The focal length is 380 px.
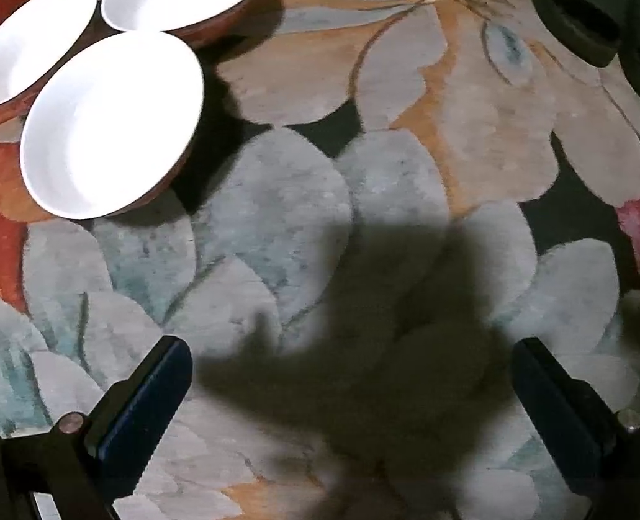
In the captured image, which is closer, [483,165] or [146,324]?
[146,324]

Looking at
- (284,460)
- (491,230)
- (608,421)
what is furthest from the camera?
(491,230)

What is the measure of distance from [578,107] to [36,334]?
16.18 inches

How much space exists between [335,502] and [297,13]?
1.027 ft

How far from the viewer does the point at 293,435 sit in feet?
0.571

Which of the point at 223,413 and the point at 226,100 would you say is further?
the point at 226,100

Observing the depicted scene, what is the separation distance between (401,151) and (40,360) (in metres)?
0.247

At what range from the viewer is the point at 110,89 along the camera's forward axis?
0.597ft

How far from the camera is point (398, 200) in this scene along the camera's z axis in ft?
0.677

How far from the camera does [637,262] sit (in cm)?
20.5

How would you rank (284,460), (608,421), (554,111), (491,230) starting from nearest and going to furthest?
(608,421)
(284,460)
(491,230)
(554,111)

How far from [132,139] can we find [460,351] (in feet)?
0.693

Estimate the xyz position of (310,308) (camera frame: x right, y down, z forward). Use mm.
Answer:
(-5, 24, 190)

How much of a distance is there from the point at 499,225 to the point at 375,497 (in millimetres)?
166

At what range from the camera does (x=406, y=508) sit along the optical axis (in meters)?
0.165

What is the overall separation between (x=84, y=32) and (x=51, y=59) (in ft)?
0.207

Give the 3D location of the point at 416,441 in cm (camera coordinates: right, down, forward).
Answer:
(4.7, 9.3, 17.5)

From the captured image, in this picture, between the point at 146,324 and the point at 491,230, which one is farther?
the point at 491,230

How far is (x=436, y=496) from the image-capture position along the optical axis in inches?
6.58

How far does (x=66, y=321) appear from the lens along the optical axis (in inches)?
7.07

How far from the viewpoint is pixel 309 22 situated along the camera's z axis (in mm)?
238

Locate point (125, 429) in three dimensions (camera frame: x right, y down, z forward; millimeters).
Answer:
(-45, 39, 73)

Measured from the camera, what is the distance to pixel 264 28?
234 millimetres
